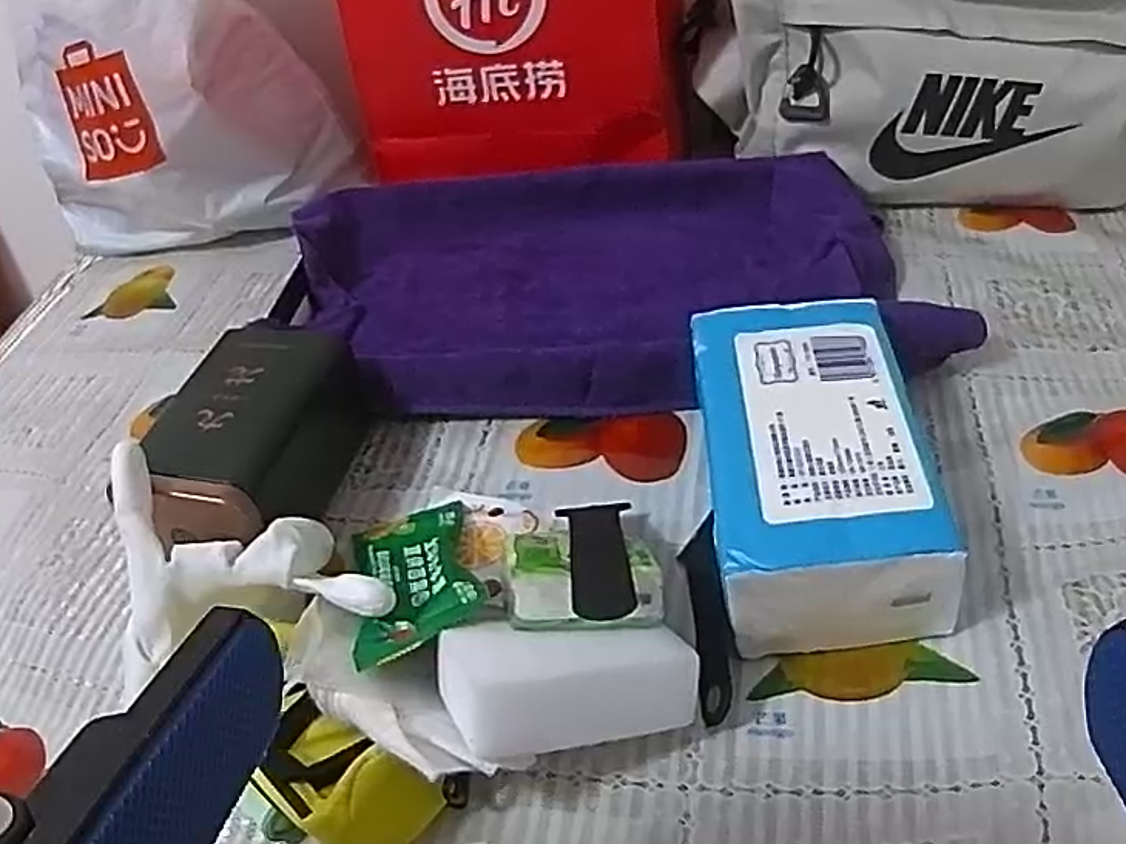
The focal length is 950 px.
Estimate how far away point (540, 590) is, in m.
0.319
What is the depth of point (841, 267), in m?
0.520
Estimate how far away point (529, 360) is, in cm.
46.5
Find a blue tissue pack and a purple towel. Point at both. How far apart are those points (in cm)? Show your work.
Blue tissue pack: pixel (839, 546), depth ≈ 32.8 cm
Purple towel: pixel (506, 295), depth ≈ 57.1 cm
Offset across the image ≈ 19.3 cm
Depth offset = 57.1 - 32.8 = 24.3 cm
Total distance = √(offset across the image² + depth offset²) = √(19.3² + 24.3²) = 31.0 cm
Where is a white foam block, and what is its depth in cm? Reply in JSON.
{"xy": [523, 693], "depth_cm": 28.8}
